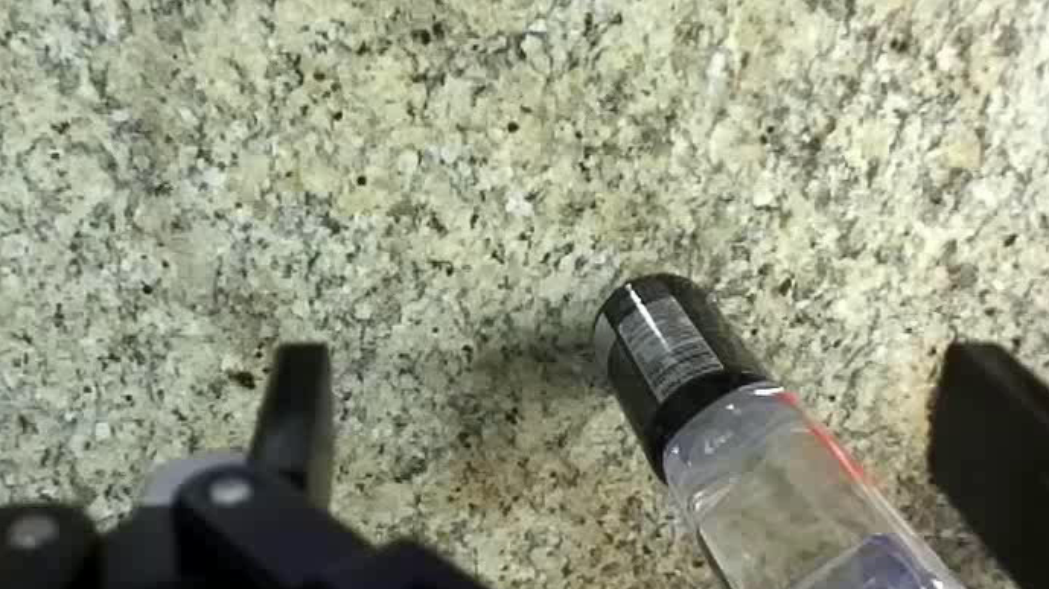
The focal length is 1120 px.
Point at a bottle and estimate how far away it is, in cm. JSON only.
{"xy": [821, 560], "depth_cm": 36.1}
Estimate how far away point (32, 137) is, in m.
0.50
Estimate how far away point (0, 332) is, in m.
0.53
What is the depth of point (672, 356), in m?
0.49
